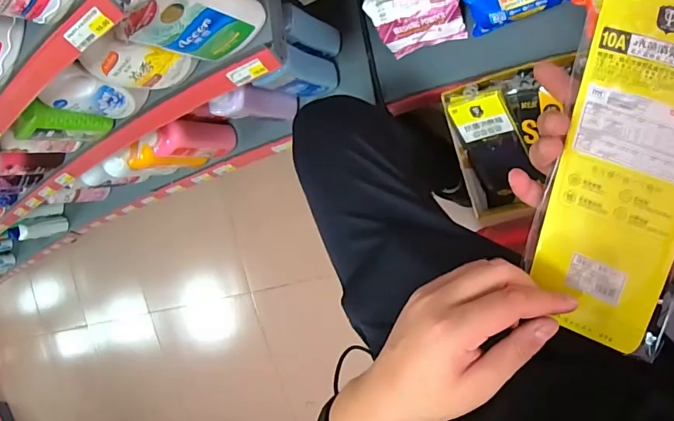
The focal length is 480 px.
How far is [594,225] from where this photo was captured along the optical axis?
26.8 cm

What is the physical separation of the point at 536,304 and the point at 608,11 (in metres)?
0.192

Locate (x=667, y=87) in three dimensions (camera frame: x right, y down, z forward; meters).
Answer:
(0.189, -0.077, 0.225)

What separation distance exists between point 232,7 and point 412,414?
516 millimetres

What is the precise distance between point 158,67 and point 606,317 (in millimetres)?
640

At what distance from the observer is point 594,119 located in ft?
0.850

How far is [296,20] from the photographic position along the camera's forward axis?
82.0 centimetres

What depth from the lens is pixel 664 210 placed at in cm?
23.6

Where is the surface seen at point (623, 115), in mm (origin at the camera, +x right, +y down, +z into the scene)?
(170, -61, 247)

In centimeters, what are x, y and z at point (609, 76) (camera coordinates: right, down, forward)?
(16.1, -8.6, 24.9)

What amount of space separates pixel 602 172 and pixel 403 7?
0.682 m

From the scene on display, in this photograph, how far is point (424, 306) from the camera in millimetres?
285

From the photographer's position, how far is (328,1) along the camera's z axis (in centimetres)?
88.7

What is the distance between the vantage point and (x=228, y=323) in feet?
4.925

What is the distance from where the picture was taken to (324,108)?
62.7 centimetres

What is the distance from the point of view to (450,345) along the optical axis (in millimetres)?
263
